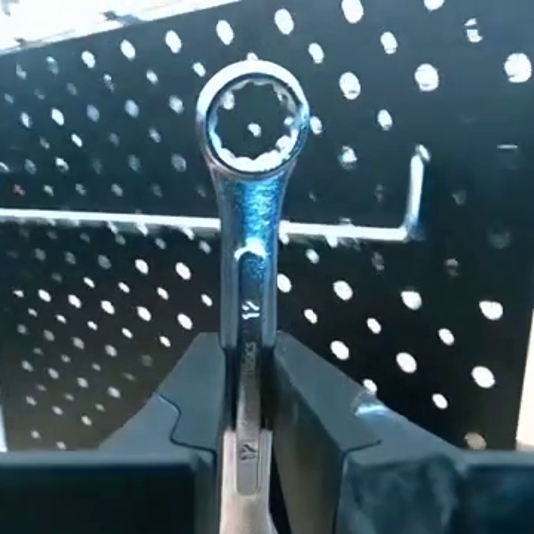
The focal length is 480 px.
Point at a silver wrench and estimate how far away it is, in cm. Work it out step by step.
Location: (248, 178)
Endpoints: (252, 60), (252, 494)
Span in pixels = 494 - 60 = 434 px
Real span ~ 8.2 cm
Depth = focal length * real span / span in pixels = 480 * 8.2 / 434 = 9.1 cm
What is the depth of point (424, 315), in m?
0.177
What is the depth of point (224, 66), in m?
0.200
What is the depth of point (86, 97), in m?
0.242
